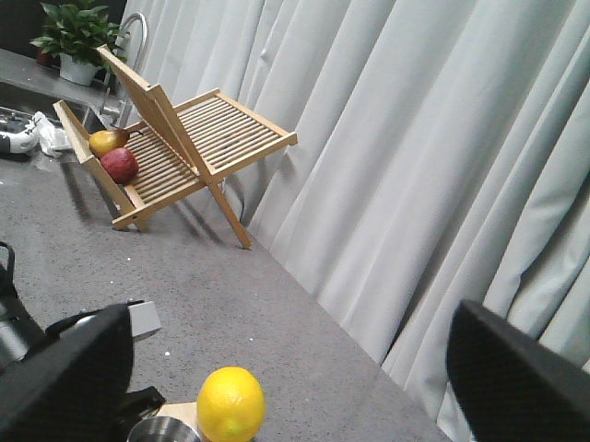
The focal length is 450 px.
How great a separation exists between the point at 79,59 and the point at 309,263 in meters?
1.505

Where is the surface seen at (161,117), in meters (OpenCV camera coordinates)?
(-0.241, -0.166, 0.801)

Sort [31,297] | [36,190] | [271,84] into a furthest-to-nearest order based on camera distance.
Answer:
1. [271,84]
2. [36,190]
3. [31,297]

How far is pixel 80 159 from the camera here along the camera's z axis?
760 millimetres

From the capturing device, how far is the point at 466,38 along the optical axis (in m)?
0.718

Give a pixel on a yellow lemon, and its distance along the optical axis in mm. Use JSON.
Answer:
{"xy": [231, 403], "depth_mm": 410}

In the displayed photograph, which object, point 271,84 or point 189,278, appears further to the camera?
point 271,84

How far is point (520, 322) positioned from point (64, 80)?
6.400ft

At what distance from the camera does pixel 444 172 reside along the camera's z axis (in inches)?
27.84

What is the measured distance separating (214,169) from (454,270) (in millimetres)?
495

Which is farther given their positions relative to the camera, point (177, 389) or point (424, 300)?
point (424, 300)

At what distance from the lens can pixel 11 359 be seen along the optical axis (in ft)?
0.998

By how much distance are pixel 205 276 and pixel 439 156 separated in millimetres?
439

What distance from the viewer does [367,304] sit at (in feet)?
2.571

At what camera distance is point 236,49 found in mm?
1232

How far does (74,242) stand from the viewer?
718 millimetres

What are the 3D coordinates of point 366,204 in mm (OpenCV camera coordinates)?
(131, -12, 866)

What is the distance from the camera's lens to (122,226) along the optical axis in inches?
32.47
